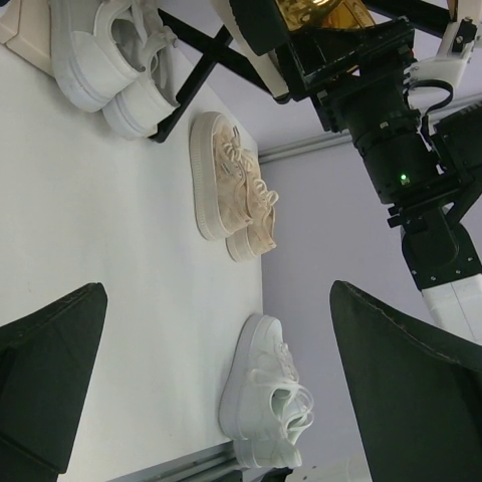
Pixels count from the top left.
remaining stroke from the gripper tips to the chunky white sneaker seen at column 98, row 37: 33 cm
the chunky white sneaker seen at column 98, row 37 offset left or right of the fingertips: 12 cm left
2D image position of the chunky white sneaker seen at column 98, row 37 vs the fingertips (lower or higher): higher
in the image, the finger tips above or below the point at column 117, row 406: above
